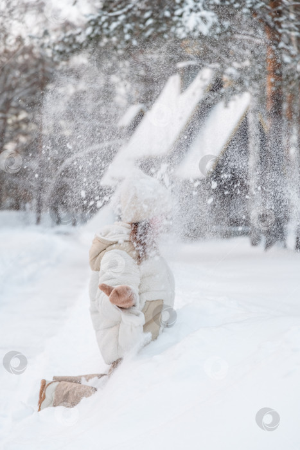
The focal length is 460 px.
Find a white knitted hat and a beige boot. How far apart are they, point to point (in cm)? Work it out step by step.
White knitted hat: at (141, 198), depth ≈ 232.2 cm
Beige boot: at (62, 393), depth ≈ 228.5 cm
Gap across the image ≈ 103.9 cm
Depth gap = 232.2 − 228.5 = 3.7 cm
Distance = √(gap across the image² + depth gap²) = √(103.9² + 3.7²) = 104.0 cm
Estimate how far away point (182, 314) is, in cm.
258.1
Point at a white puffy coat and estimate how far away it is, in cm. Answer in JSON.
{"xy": [130, 274], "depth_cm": 218.7}
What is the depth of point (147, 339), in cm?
232.7
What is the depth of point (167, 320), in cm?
244.0
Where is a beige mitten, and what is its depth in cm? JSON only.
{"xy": [119, 295], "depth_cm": 204.2}
